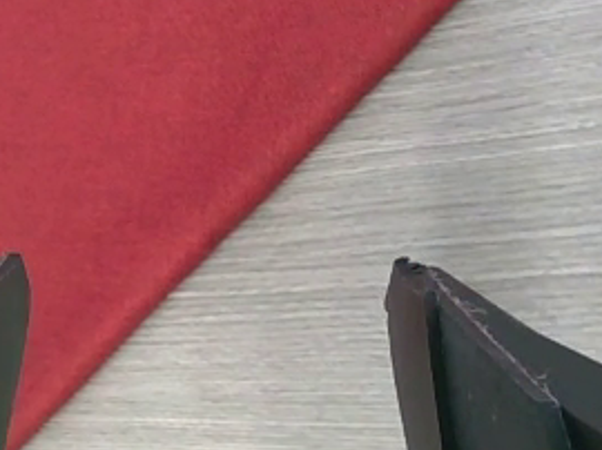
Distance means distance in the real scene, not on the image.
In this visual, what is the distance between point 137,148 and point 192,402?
0.380 feet

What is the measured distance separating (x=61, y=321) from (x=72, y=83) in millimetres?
115

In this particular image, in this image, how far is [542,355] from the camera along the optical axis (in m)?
0.10

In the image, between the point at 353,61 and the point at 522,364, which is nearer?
the point at 522,364

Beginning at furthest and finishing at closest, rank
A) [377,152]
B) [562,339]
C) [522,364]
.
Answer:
1. [377,152]
2. [562,339]
3. [522,364]

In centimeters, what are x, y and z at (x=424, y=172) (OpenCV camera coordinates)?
(4.7, -2.0, 34.1)

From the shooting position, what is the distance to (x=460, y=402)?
0.12 meters

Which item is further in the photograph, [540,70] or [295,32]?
[295,32]

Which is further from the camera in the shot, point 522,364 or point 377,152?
point 377,152

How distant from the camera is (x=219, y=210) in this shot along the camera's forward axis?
36.9 centimetres

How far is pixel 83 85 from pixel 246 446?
0.609ft

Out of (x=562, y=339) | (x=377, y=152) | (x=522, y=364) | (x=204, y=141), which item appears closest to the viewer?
(x=522, y=364)

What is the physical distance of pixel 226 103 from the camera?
377 mm

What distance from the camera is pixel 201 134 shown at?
380mm

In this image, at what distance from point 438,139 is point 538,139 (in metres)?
0.04

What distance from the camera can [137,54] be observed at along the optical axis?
1.316 feet

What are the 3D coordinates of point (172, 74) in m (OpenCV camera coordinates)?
(-0.059, -0.068, 0.391)

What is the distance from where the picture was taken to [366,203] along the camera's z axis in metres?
0.35

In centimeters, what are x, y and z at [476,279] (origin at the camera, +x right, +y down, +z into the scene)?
(6.3, 2.0, 32.8)

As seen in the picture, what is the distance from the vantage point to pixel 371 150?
351 mm

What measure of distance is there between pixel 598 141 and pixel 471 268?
63mm

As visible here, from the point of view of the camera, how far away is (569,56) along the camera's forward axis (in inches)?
12.77

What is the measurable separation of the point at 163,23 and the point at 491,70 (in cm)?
15.3
